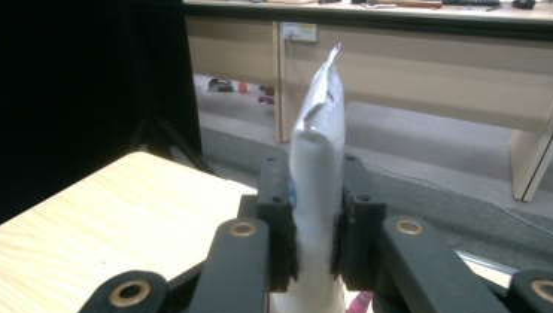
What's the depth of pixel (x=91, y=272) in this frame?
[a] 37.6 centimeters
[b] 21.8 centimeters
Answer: a
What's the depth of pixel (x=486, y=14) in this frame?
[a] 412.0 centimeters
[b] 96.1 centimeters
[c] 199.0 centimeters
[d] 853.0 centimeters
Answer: b
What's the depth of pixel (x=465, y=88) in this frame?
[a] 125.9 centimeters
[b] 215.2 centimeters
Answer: a
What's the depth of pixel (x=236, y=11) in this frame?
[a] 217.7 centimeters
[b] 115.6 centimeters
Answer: b
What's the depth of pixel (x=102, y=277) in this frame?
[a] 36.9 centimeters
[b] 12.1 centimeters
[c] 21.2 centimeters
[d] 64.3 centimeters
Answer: a
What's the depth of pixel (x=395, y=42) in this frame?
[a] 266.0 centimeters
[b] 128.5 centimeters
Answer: b
